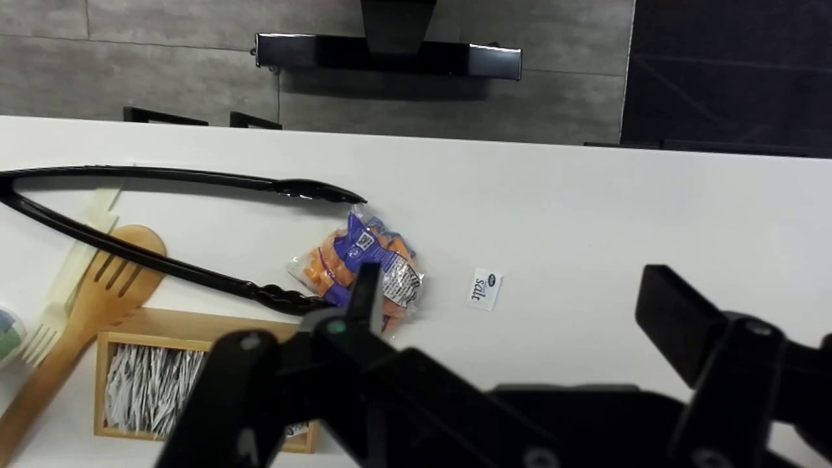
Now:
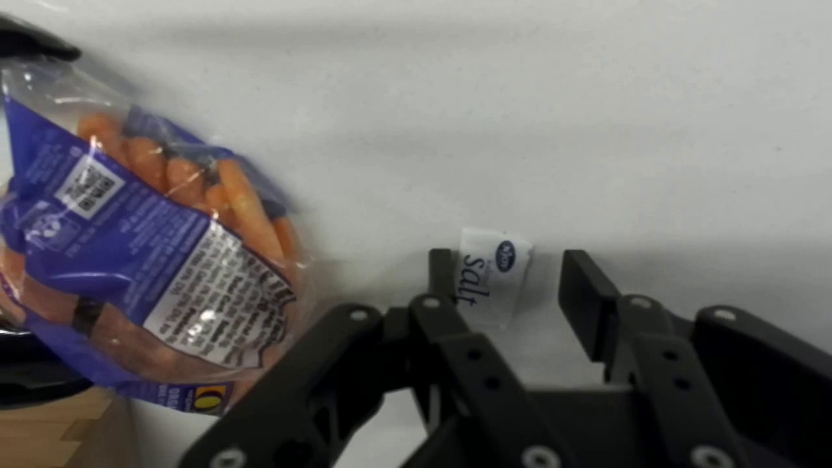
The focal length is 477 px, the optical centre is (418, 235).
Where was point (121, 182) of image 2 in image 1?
[373, 240]
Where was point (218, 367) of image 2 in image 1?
[396, 305]
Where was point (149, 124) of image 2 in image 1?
[379, 223]
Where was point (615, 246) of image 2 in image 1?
[533, 278]
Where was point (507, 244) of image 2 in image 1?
[492, 275]
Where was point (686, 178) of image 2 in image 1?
[557, 252]
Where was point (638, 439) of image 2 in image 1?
on the gripper
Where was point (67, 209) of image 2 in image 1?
[360, 247]
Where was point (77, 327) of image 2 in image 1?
[349, 288]
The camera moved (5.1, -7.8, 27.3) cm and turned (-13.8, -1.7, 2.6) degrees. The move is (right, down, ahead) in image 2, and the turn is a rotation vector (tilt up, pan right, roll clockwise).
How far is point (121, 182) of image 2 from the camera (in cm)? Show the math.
In image 1: (373, 240)
Lens distortion: small
With the camera's turn undone = (373, 240) rotated by (13.8, 1.7, -2.6) degrees = (384, 125)
Disparity in x = 384 - 121 = 263 px
Pixels from centre = 384 - 418 = -34 px
Depth = (focal length · move right - pixels from centre · move ahead) / disparity = (477 · 5.1 - (-34) · 27.3) / 263 = (2432.7 - (-928.2)) / 263 = 3360.9 / 263 = 12.8 cm
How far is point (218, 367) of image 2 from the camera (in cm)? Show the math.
In image 1: (396, 305)
Lens distortion: small
With the camera's turn undone = (396, 305) rotated by (13.8, 1.7, -2.6) degrees = (411, 190)
Disparity in x = 411 - 218 = 193 px
Pixels from centre = 411 - 418 = -7 px
Depth = (focal length · move right - pixels from centre · move ahead) / disparity = (477 · 5.1 - (-7) · 27.3) / 193 = (2432.7 - (-191.1)) / 193 = 2623.8 / 193 = 13.6 cm
